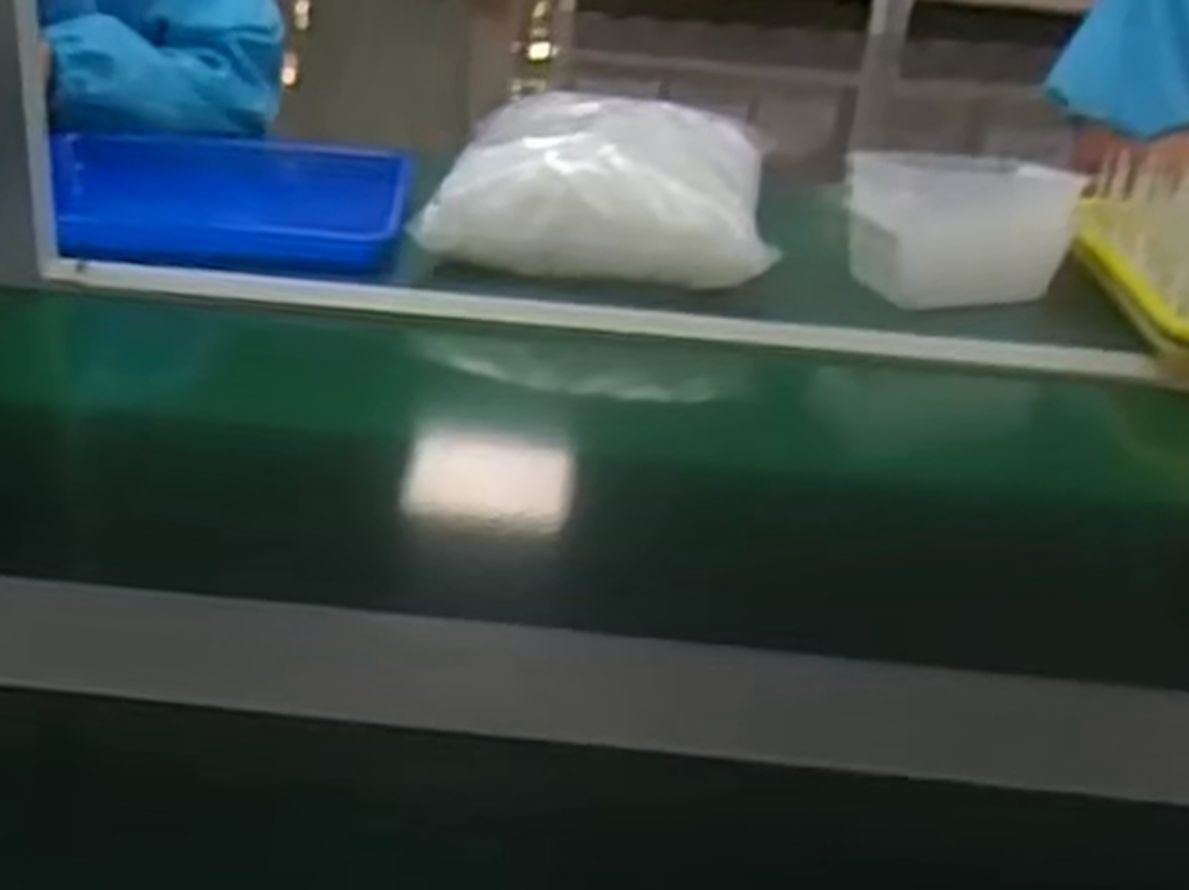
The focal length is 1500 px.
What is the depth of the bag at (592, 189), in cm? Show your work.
Endpoints: (408, 228), (778, 256)
Actual span ≈ 30.5 cm
Span in pixels = √((778 - 408)² + (256 - 228)²) = 371 px
Distance = focal length · actual span / span in pixels = 1500 · 30.5 / 371 = 123.3 cm
